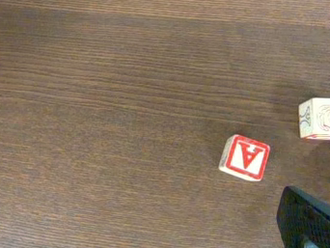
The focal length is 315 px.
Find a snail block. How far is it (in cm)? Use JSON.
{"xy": [327, 118], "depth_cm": 25.8}
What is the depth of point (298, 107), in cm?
29.4
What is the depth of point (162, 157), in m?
0.295
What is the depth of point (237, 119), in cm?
29.7
